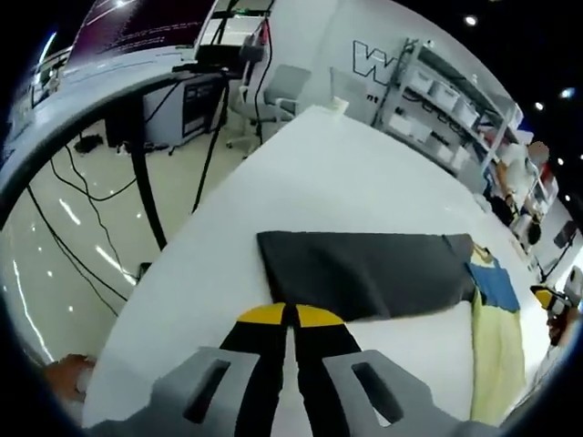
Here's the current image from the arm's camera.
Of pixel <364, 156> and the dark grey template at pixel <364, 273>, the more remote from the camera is pixel <364, 156>.
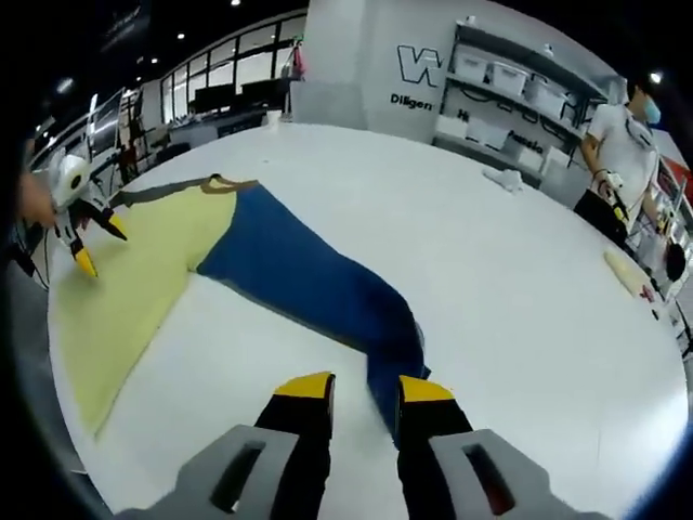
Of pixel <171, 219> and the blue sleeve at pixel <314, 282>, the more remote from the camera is pixel <171, 219>.
